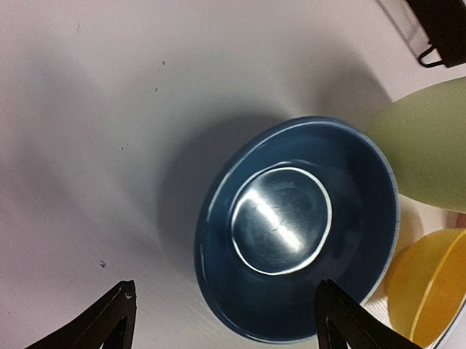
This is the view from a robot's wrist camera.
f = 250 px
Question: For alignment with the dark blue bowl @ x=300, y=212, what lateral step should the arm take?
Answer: 1.7 inches to the right, approximately.

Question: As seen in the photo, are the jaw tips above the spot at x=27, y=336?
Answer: Yes.

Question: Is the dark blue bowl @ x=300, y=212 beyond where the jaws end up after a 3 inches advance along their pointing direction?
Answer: no

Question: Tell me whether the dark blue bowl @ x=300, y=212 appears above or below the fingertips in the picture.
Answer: The dark blue bowl @ x=300, y=212 appears above the fingertips in the picture.

